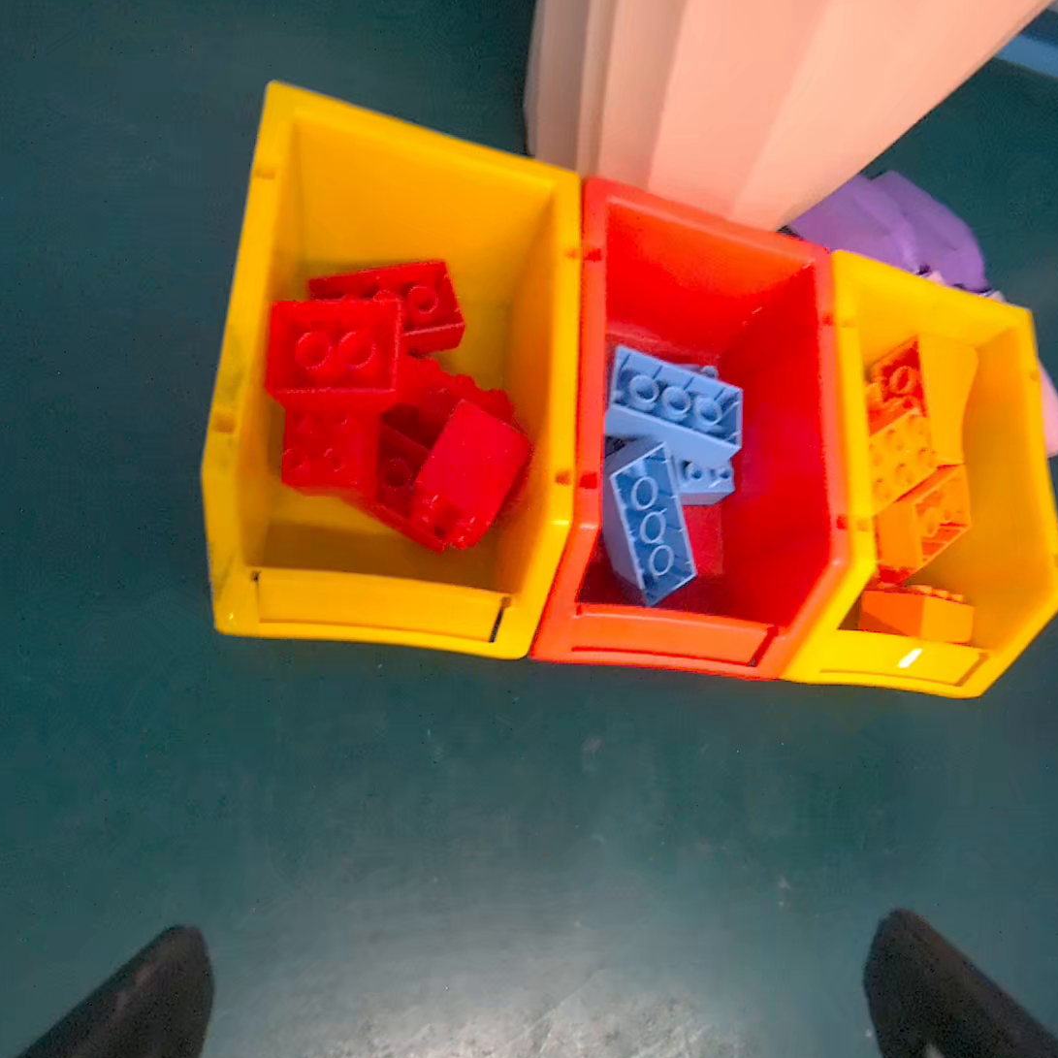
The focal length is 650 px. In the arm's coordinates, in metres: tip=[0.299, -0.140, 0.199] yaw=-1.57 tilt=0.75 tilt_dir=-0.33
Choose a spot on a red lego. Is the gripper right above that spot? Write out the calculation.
Red lego: pixel (333, 355)
Where the gripper would land: (393, 806)
Offset right in the picture ≈ -0.035 m
Offset up in the picture ≈ 0.148 m
Picture right, in the arm's axes = (cos(yaw), sin(yaw)) = (cos(-1.57), sin(-1.57)) = (0.001, -1.000)
Picture up, in the arm's axes = (-sin(yaw), cos(yaw)) = (1.000, 0.001)
Move = offset right × picture right + offset up × picture up = -0.035 × (0.001, -1.000) + 0.148 × (1.000, 0.001) = (0.148, 0.035) m
New position = tip + move = (0.299, -0.140) + (0.148, 0.035) = (0.447, -0.105) m
Distance to move = √(0.148² + 0.035²) = 0.152 m
Lined up (within 0.02 m)? 0.152 ≥ 0.02, so no
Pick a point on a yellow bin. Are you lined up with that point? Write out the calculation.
Yellow bin: pixel (365, 193)
Where the gripper would land: (393, 806)
Offset right in the picture ≈ -0.027 m
Offset up in the picture ≈ 0.224 m
Picture right, in the arm's axes = (cos(yaw), sin(yaw)) = (cos(-1.57), sin(-1.57)) = (0.001, -1.000)
Picture up, in the arm's axes = (-sin(yaw), cos(yaw)) = (1.000, 0.001)
Move = offset right × picture right + offset up × picture up = -0.027 × (0.001, -1.000) + 0.224 × (1.000, 0.001) = (0.224, 0.027) m
New position = tip + move = (0.299, -0.140) + (0.224, 0.027) = (0.523, -0.113) m
Distance to move = √(0.224² + 0.027²) = 0.226 m
Lined up (within 0.02 m)? 0.226 ≥ 0.02, so no
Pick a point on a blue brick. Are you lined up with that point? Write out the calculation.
Blue brick: pixel (669, 403)
Where the gripper would land: (393, 806)
Offset right in the picture ≈ 0.113 m
Offset up in the picture ≈ 0.163 m
Picture right, in the arm's axes = (cos(yaw), sin(yaw)) = (cos(-1.57), sin(-1.57)) = (0.001, -1.000)
Picture up, in the arm's axes = (-sin(yaw), cos(yaw)) = (1.000, 0.001)
Move = offset right × picture right + offset up × picture up = 0.113 × (0.001, -1.000) + 0.163 × (1.000, 0.001) = (0.163, -0.113) m
New position = tip + move = (0.299, -0.140) + (0.163, -0.113) = (0.462, -0.253) m
Distance to move = √(0.163² + (-0.113)²) = 0.198 m
Lined up (within 0.02 m)? 0.198 ≥ 0.02, so no
